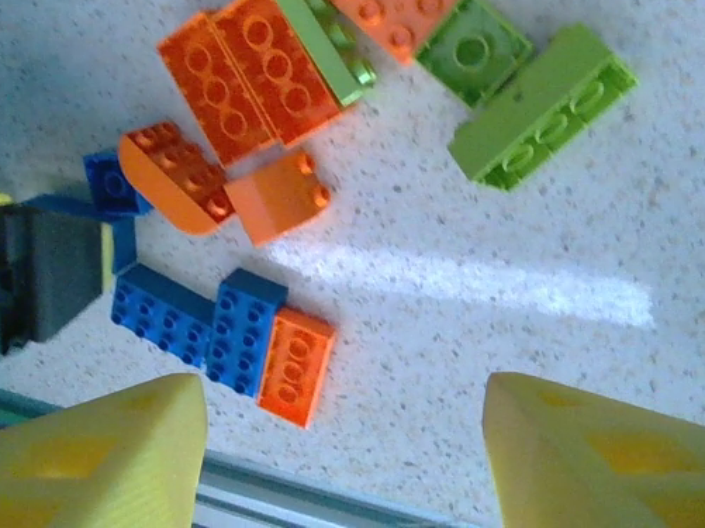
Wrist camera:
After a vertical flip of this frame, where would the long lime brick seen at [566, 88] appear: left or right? Right.
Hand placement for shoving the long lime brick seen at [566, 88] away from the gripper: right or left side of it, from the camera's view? Left.
